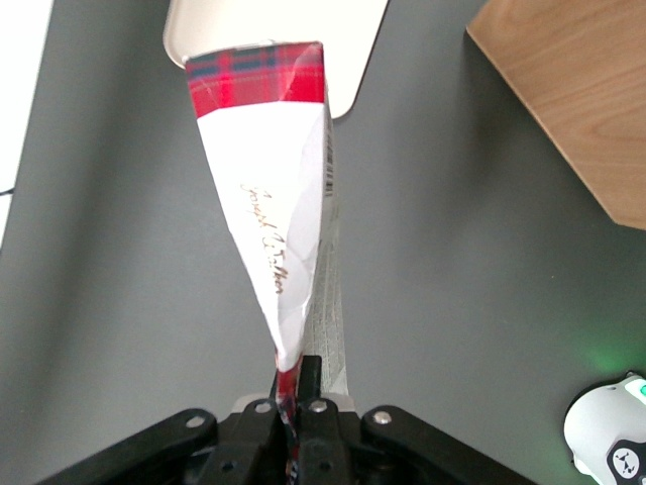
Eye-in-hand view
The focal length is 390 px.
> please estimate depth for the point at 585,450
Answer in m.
Approximately 0.596 m.
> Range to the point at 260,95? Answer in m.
Approximately 0.113 m.
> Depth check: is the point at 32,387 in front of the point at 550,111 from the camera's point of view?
No.
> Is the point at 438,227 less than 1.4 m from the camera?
Yes.
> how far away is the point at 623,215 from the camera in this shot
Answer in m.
Approximately 0.528 m.
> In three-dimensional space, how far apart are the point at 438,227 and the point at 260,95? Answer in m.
Approximately 0.503 m.
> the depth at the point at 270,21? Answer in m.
Approximately 0.520 m.
